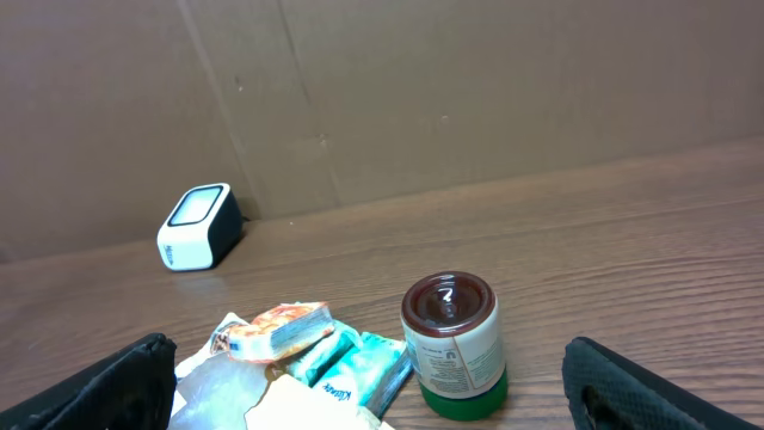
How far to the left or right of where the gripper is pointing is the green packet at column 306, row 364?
5.7 cm left.

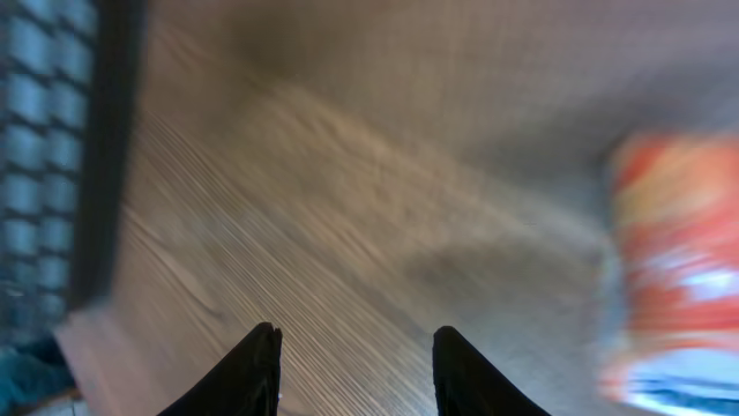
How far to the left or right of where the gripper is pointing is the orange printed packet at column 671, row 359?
10.0 cm right.

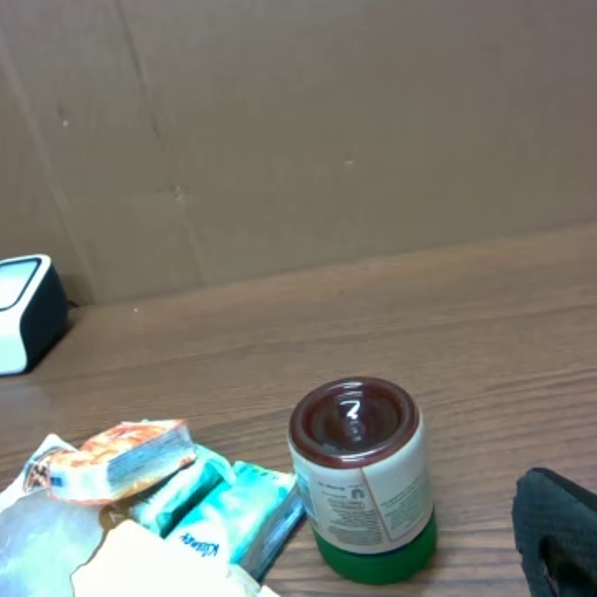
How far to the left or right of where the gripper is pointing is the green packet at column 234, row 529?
1.3 cm left.

